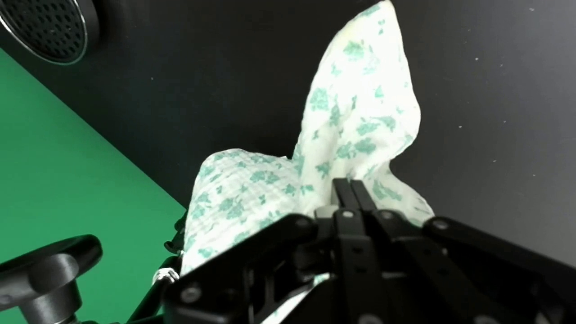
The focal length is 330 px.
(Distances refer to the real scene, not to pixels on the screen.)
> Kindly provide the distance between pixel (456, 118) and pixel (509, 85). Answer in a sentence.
The segment joining pixel (456, 118) and pixel (509, 85) has a length of 4.1 centimetres.
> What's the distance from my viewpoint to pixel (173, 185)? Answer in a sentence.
The distance between the lens and pixel (173, 185) is 42.3 centimetres.
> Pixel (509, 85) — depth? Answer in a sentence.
Pixel (509, 85) lies at roughly 23.4 centimetres from the camera.
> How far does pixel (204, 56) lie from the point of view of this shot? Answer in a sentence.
Pixel (204, 56) appears at a camera distance of 29.1 centimetres.
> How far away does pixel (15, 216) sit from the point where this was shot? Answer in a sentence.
Seen from the camera, pixel (15, 216) lies at a depth of 33.3 centimetres.
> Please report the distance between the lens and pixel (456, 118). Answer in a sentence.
The range from the camera to pixel (456, 118) is 26.0 centimetres.
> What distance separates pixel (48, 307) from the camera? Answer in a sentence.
The depth of pixel (48, 307) is 19.0 centimetres.
